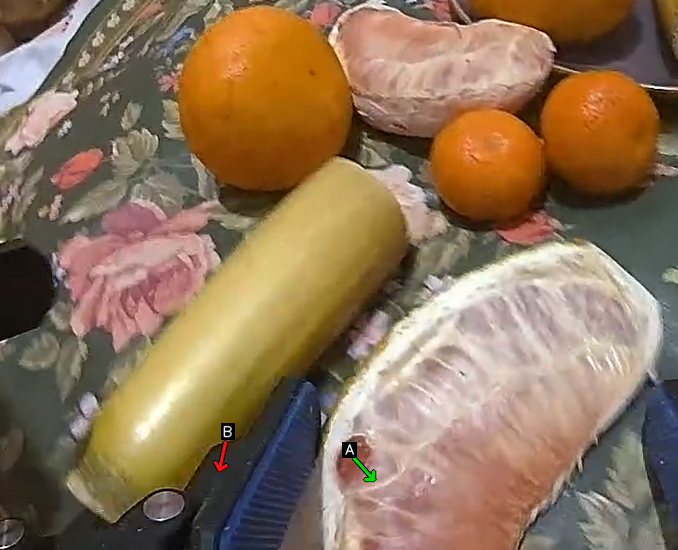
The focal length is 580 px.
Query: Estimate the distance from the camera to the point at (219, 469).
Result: About 93 millimetres.
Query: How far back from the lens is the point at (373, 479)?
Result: Looks like 108 millimetres.
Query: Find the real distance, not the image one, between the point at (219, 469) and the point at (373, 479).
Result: Roughly 31 millimetres in a straight line.
